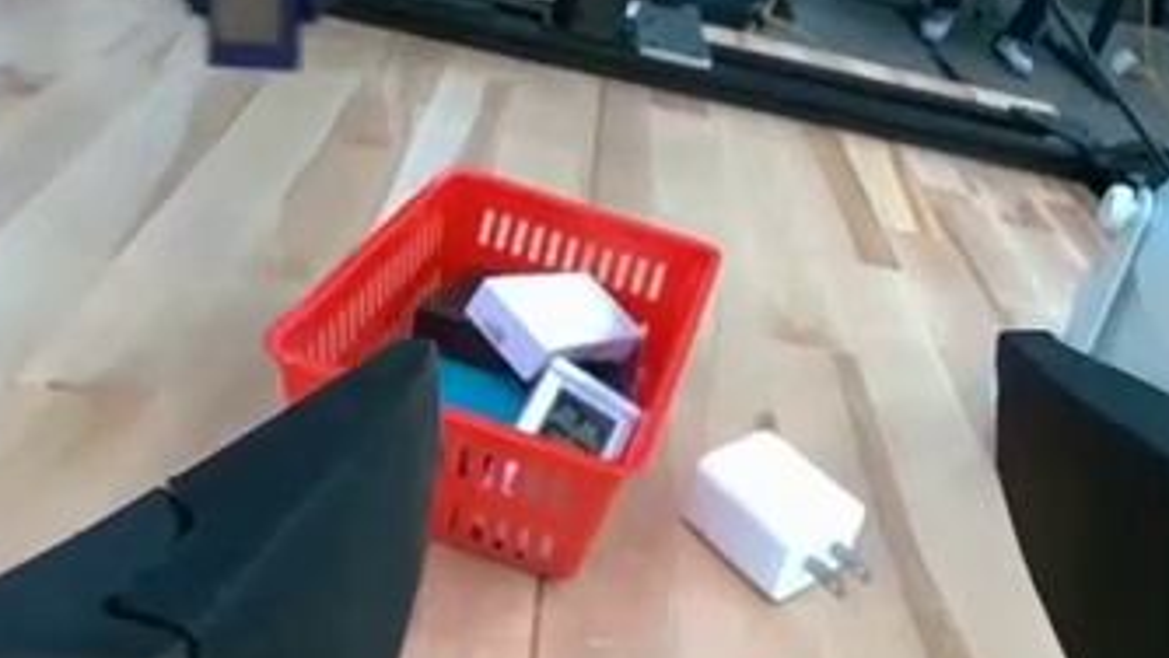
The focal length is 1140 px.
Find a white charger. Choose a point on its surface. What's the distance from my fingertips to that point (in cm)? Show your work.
Where the fingertips would meet: pixel (743, 397), depth ≈ 10.9 cm
White charger: pixel (775, 516), depth ≈ 35.2 cm
Forward = object depth - fingertip depth = 35.2 - 10.9 = 24.3 cm
Right of the fingertips ≈ 3.3 cm
Down from the fingertips ≈ 7.8 cm
Total distance = √(forward² + right² + down²) = √(24.3² + 3.3² + 7.8²) = 25.7 cm
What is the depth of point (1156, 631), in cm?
8.0
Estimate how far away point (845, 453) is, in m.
0.436
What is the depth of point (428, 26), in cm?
75.0
